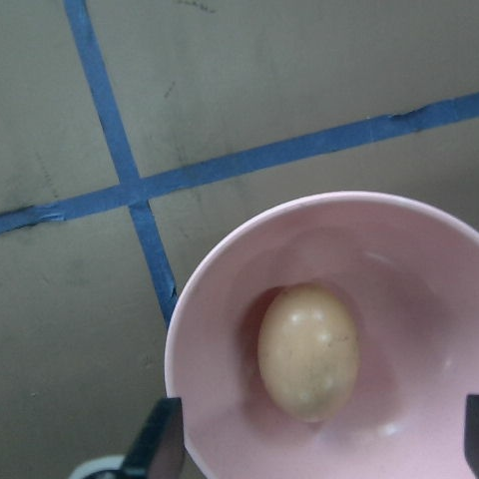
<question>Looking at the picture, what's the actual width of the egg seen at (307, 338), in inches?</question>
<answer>1.7 inches or so.</answer>
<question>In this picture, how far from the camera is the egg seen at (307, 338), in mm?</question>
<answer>Estimated at 185 millimeters.</answer>
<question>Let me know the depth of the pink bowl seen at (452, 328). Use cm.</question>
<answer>Roughly 19.3 centimeters.</answer>
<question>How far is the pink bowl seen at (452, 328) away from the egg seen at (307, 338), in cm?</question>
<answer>Best guess: 6.1 centimeters.</answer>
